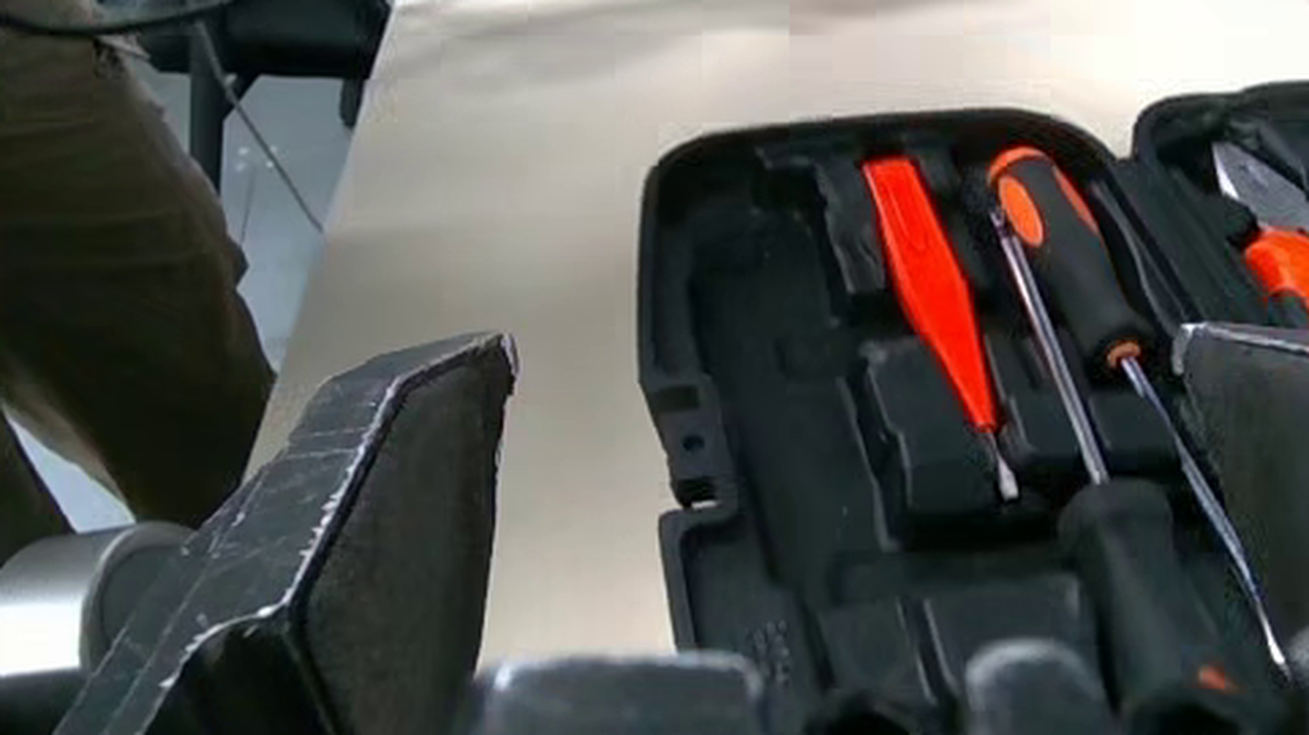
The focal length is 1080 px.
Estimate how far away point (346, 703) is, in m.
0.06
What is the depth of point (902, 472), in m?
0.23
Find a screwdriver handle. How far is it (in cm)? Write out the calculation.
Location: (1040, 202)
Edge pixels: (1037, 271), (1100, 238)
Apparent span = √((1100 - 1037)² + (271 - 238)²) = 71 px
True span ≈ 2.0 cm
Depth = focal length × true span / apparent span = 1080 × 2.0 / 71 = 30.4 cm
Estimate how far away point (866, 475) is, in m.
0.24
